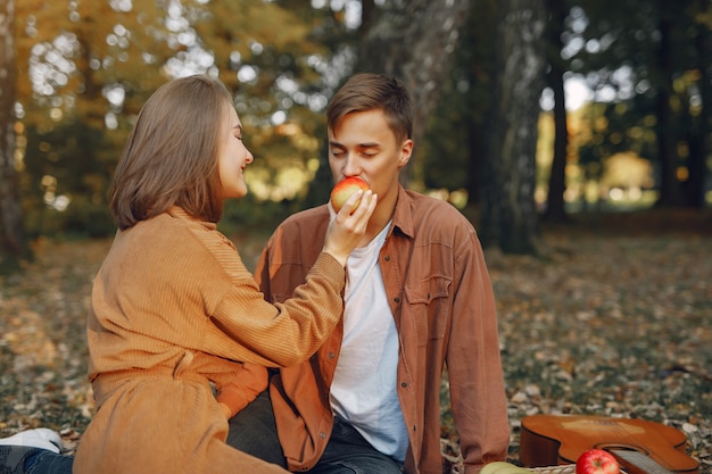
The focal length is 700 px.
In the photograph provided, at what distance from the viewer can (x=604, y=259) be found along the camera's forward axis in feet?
44.2

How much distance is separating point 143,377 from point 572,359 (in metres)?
4.85

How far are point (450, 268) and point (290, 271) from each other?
79 centimetres

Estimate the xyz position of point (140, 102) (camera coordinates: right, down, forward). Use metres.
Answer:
(-5.84, -3.63, 18.95)

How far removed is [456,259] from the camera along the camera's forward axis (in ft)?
9.85

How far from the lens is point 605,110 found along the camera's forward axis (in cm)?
2658

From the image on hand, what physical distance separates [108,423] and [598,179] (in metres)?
32.6

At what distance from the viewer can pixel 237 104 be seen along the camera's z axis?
797 inches

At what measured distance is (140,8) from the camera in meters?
14.1

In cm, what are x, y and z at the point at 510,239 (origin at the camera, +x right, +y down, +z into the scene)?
(270, 4, 1225)

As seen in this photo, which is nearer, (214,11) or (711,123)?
(214,11)

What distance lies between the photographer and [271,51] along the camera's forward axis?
21500 mm

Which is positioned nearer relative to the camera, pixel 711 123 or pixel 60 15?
pixel 60 15

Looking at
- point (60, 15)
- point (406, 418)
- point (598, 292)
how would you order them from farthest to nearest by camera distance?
point (60, 15)
point (598, 292)
point (406, 418)

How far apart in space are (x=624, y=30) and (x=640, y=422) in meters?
21.1

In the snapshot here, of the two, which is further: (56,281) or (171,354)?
(56,281)

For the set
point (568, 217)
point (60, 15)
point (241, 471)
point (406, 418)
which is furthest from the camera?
point (568, 217)

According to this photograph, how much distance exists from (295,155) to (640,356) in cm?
1720

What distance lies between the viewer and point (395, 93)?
3.20 meters

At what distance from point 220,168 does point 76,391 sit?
360cm

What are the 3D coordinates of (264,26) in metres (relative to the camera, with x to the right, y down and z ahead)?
(-2.18, -5.00, 16.64)

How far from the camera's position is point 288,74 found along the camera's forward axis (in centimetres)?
2217

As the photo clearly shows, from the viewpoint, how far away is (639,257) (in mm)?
13797
